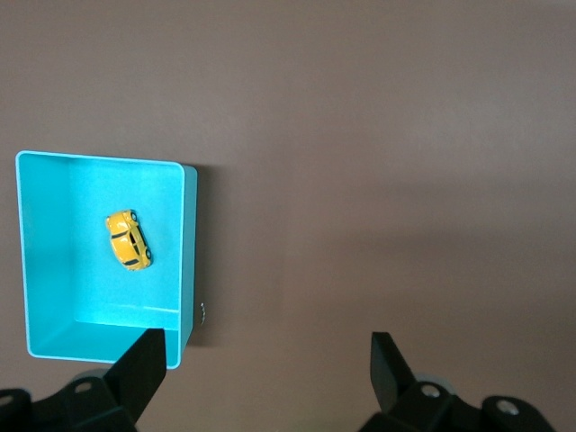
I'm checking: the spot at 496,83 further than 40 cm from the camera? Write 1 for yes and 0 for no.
1
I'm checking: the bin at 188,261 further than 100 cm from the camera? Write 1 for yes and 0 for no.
0
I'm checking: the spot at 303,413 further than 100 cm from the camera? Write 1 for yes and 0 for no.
0
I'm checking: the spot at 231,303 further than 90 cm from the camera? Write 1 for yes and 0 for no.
0
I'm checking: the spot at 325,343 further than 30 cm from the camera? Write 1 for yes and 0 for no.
1
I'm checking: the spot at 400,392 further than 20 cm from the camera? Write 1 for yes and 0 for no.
0
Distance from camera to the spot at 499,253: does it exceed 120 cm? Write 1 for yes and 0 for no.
0
